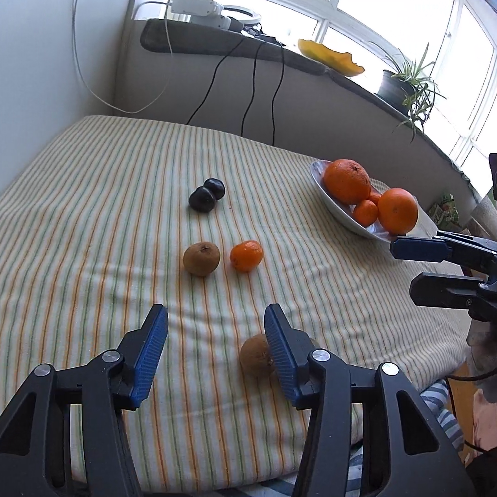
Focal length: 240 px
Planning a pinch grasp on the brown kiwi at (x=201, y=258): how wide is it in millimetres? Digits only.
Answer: 27
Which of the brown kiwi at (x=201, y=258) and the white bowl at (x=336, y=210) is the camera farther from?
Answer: white bowl
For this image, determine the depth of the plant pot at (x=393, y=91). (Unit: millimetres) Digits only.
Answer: 464
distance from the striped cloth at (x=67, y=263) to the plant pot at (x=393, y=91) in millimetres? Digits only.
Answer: 863
